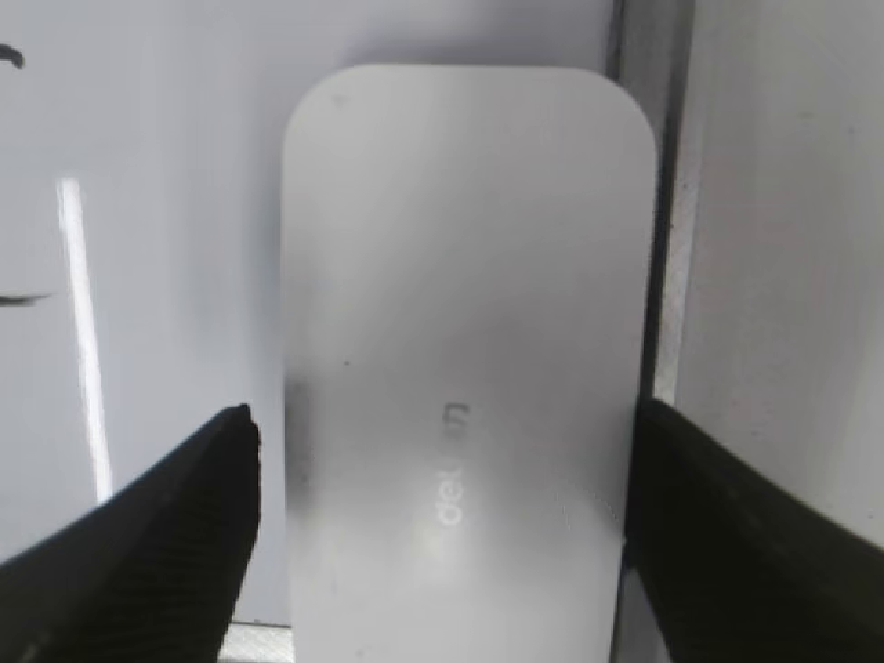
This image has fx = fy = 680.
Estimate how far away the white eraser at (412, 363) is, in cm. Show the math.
True span ≈ 5.9 cm
Edge pixels: (285, 363), (638, 363)
Apparent span = 638 - 285 = 353 px
Depth = focal length * true span / apparent span = 680 * 5.9 / 353 = 11.4 cm
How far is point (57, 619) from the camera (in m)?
0.06
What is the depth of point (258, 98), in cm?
14.2
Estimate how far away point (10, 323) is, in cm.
16.1
